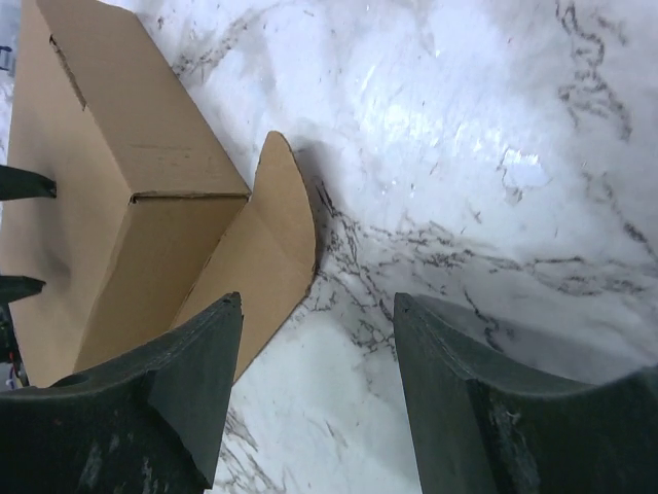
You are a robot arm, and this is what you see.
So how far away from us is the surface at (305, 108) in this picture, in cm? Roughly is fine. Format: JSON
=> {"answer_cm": 18}
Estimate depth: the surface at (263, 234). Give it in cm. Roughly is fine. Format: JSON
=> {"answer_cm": 20}
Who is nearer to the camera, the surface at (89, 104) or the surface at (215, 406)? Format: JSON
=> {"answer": "surface at (215, 406)"}
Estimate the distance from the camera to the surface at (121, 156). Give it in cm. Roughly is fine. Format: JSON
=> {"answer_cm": 17}
